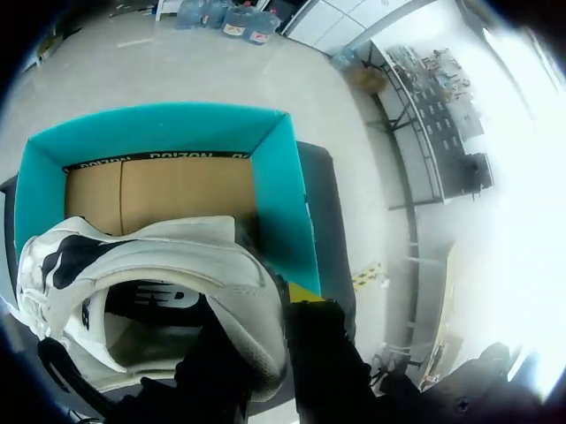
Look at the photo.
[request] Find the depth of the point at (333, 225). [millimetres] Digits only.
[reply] 442
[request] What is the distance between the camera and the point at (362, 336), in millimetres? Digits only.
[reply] 1547
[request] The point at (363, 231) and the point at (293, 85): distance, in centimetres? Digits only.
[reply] 161.7
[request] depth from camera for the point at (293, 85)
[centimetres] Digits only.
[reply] 153.1
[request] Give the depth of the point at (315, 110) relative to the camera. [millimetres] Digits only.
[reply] 1612
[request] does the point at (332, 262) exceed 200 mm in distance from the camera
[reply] Yes.
